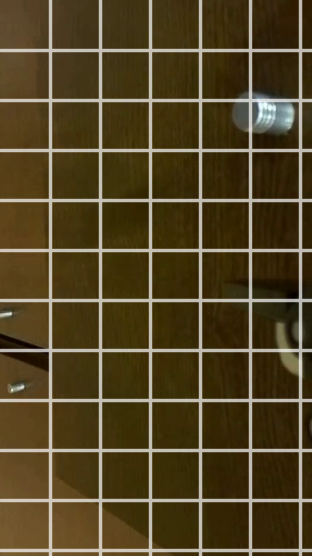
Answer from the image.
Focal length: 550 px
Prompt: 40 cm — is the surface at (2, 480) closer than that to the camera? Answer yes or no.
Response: No

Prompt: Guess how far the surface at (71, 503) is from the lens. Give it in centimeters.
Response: It's roughly 61.6 cm from the lens.

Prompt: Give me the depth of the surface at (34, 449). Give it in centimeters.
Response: Depth: 68.0 cm.

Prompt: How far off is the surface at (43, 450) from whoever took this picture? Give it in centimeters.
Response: Its depth is about 66.0 cm.

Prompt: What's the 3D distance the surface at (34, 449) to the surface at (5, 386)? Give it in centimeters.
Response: Close to 9.7 cm.

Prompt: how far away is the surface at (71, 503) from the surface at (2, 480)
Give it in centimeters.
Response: It's about 19.8 cm.

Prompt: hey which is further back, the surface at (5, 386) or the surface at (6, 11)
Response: The surface at (5, 386) is further away.

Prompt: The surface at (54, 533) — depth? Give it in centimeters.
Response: About 66.2 cm.

